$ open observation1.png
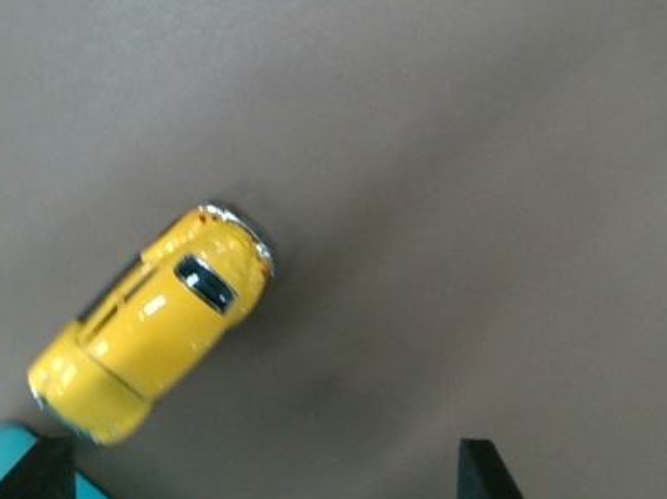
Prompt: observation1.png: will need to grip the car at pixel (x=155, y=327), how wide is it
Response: around 4.4 cm

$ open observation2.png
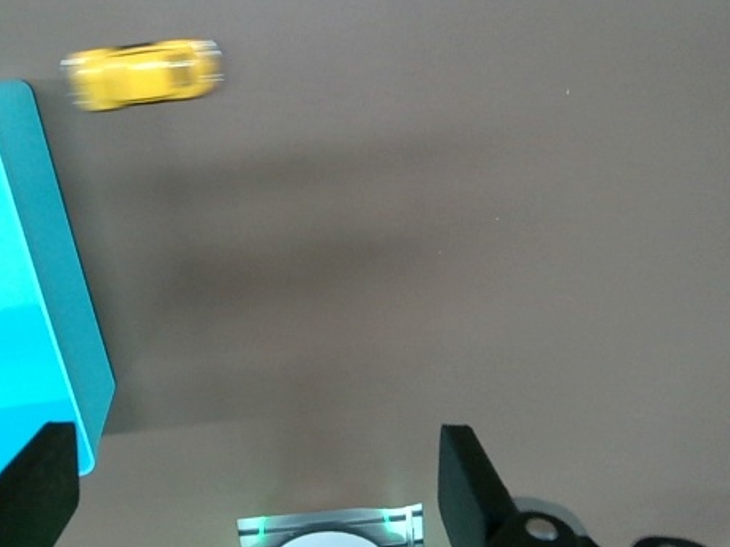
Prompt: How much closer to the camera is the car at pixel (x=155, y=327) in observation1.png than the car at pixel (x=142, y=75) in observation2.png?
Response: 26.2 cm

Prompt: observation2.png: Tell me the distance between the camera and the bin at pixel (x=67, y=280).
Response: around 49.6 cm

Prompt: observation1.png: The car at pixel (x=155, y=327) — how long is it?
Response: around 10.1 cm

